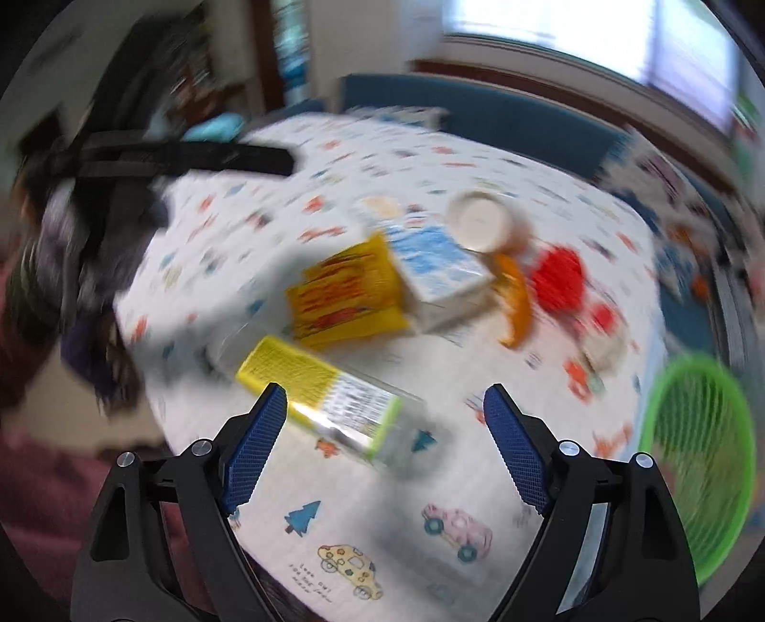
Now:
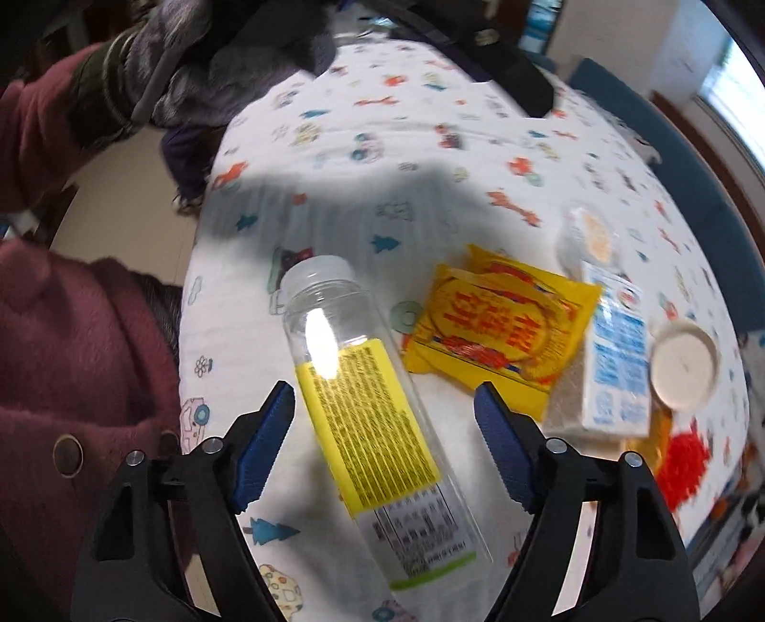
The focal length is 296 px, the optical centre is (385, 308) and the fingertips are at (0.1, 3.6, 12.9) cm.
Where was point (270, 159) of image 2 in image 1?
[158, 306]
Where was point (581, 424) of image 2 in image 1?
[426, 302]
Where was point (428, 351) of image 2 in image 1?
[312, 337]
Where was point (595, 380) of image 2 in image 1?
[415, 276]
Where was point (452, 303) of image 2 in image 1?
[301, 302]
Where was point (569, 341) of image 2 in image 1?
[383, 270]
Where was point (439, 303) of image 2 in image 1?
[297, 309]
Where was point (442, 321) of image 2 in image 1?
[305, 315]
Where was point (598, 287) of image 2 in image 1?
[381, 233]
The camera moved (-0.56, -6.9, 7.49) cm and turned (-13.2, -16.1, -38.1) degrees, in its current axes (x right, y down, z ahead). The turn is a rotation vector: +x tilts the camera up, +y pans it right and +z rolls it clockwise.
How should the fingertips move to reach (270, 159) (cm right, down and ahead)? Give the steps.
Same point in image 1: (158, 306)
Lens distortion: too large to triangulate
Estimated depth ≈ 22.8 cm
Right of the camera ≈ -10.4 cm
Down from the camera ≈ -13.5 cm
From the fingertips = (right, down, depth) - fingertips = (-10.4, -13.5, 22.8) - (0.1, 3.6, 12.9) = (-10.5, -17.1, 9.9) cm
Between the fingers? no
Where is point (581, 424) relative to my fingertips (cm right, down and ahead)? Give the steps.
Same point in image 1: (426, 302)
Lens distortion: too large to triangulate
Estimated depth ≈ 11.9 cm
Right of the camera ≈ 10.1 cm
Down from the camera ≈ 6.0 cm
From the fingertips = (right, down, depth) - fingertips = (10.1, 6.0, 11.9) - (0.1, 3.6, 12.9) = (10.0, 2.4, -1.0) cm
Between the fingers? no
